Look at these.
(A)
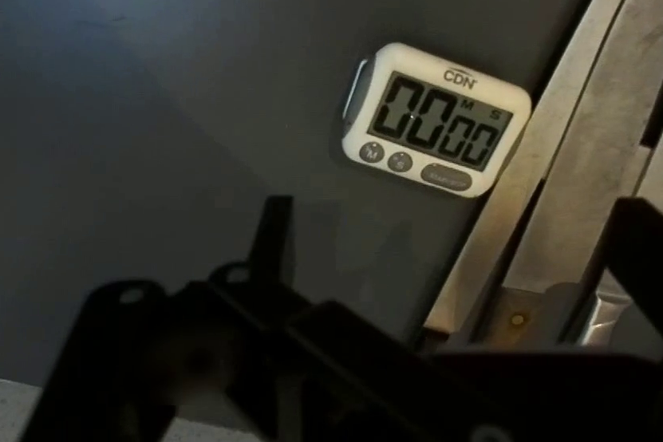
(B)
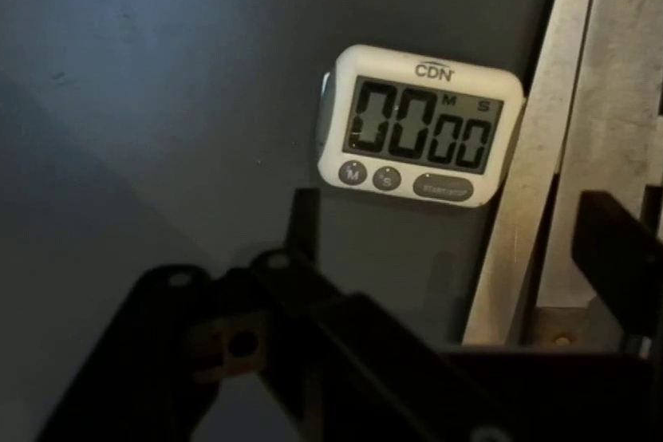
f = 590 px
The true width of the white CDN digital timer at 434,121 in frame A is 8.5 cm.
